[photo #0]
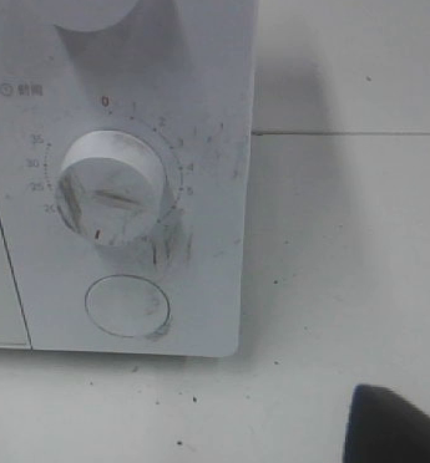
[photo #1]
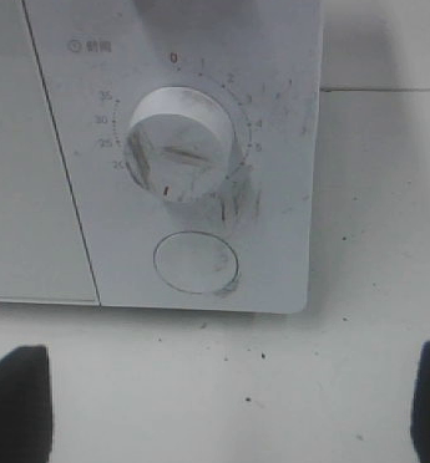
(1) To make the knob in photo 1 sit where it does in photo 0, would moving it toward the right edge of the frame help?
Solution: no
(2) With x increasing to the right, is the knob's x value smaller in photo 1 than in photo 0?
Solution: no
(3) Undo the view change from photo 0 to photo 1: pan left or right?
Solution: right
